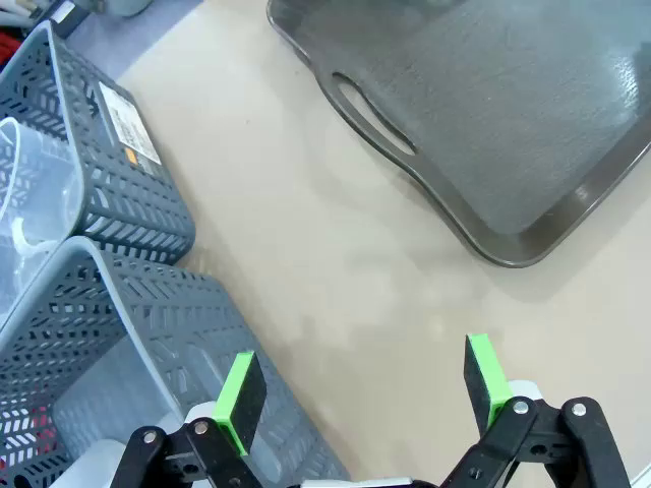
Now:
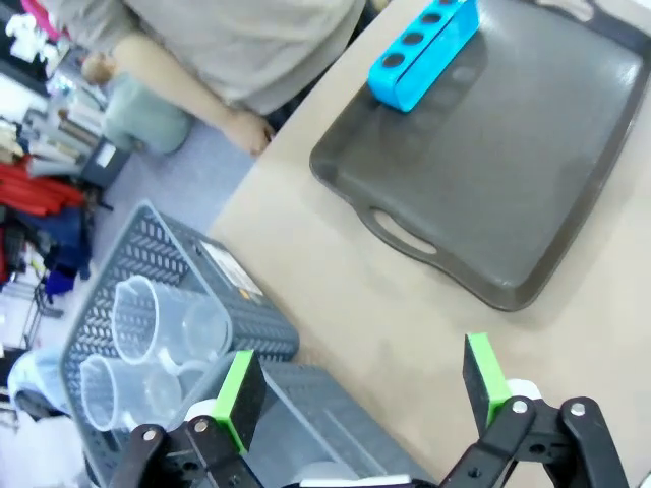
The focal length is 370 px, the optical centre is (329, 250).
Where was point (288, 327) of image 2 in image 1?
[183, 215]
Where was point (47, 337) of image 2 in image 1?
out of view
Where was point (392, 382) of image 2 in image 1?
[309, 321]
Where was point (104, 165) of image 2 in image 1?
[58, 21]
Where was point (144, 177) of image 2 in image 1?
[95, 37]
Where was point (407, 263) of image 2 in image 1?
[367, 160]
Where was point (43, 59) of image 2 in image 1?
out of view
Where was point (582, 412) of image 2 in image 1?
on the gripper
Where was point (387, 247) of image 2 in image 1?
[343, 132]
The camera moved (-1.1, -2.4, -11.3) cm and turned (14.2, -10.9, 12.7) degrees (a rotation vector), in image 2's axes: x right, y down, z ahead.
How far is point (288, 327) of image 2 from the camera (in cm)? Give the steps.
In image 1: (183, 215)
Lens distortion: too large to triangulate
Depth by eye ≈ 39.3 cm
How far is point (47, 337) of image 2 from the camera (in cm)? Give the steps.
In image 1: out of view, so can't triangulate
Depth by eye ≈ 257.2 cm
